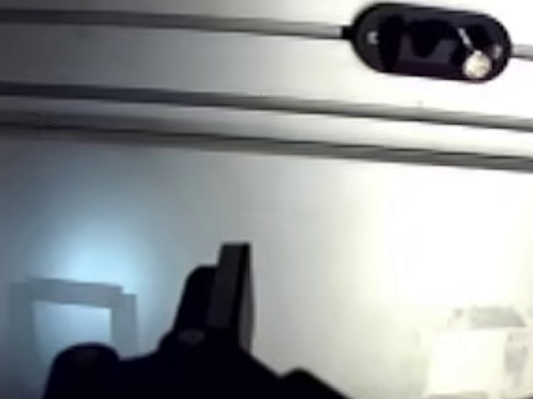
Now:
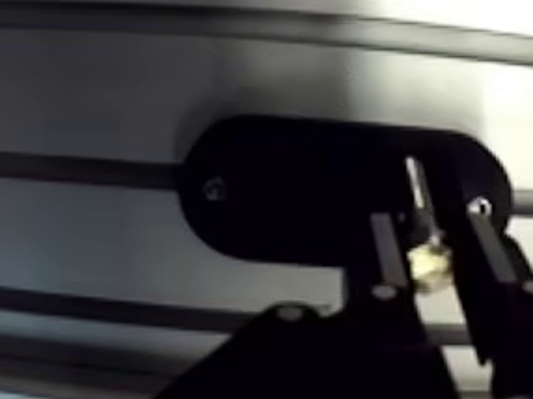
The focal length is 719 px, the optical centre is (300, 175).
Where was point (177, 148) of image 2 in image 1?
[352, 18]
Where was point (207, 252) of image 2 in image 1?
[369, 71]
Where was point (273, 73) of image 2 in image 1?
out of view
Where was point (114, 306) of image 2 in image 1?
[308, 106]
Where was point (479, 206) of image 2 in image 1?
[496, 49]
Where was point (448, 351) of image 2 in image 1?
[480, 130]
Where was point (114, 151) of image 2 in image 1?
[320, 20]
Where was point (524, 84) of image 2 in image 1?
out of view
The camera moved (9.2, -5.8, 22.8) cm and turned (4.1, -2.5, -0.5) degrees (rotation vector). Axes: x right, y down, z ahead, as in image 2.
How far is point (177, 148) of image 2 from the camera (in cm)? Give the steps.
Same point in image 1: (352, 18)
Lens distortion: small
Corrected for the turn = (352, 18) rotated by (-4.1, 2.5, 0.5) degrees = (384, 71)
Disparity in x = 384 - 177 = 207 px
Pixels from centre = 384 - 300 = 84 px
Depth = (focal length * move right - pixels from centre * move ahead) / disparity = (719 * 9.2 - 84 * 22.8) / 207 = (6614.8 - 1915.2) / 207 = 4699.6 / 207 = 22.7 cm
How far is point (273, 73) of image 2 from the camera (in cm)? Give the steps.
Same point in image 1: out of view, so can't triangulate
Depth ~ 21.7 cm
